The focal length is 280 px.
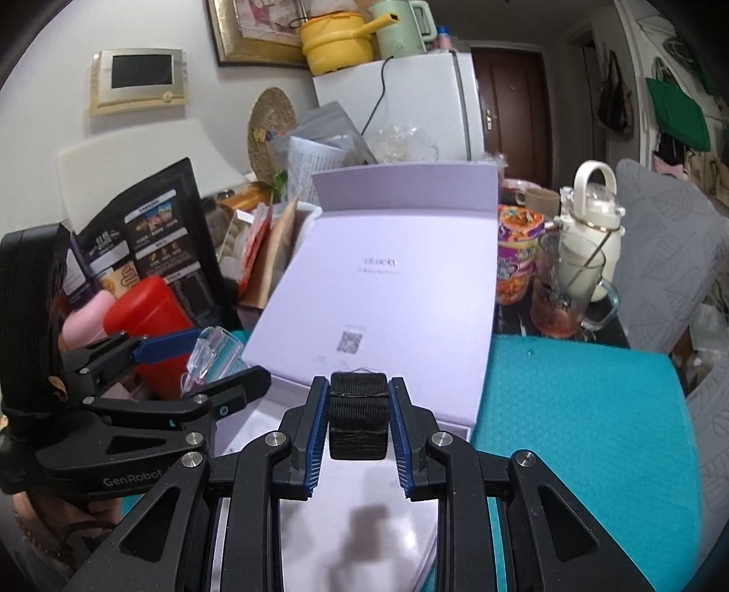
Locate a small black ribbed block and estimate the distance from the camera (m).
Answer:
[358, 417], 0.103 m

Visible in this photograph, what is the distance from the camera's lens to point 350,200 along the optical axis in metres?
0.329

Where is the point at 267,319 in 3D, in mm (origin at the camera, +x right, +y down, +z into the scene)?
(-94, 9, 280)

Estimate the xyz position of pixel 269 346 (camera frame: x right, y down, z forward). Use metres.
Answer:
(-0.085, 0.035, 0.259)

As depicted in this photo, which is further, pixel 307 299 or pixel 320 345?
pixel 307 299

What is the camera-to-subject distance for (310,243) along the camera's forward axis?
1.066 ft

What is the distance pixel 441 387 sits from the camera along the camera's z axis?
0.622 feet

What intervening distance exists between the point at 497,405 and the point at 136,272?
0.454m

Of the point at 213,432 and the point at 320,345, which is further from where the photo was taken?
the point at 320,345

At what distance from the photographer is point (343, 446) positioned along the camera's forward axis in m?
0.101

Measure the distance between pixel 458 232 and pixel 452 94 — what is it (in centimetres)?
66.7

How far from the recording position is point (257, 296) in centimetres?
33.7

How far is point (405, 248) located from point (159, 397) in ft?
1.150

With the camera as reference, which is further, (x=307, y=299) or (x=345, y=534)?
(x=307, y=299)

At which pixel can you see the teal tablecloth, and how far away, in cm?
(582, 410), 18.8 cm

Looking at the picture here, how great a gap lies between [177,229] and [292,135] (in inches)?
11.20

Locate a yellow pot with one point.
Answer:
(337, 41)

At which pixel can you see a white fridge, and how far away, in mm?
[410,105], 660 mm

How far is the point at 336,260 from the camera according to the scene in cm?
29.4

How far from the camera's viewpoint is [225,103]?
0.499 meters

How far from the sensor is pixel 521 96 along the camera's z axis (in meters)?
2.206
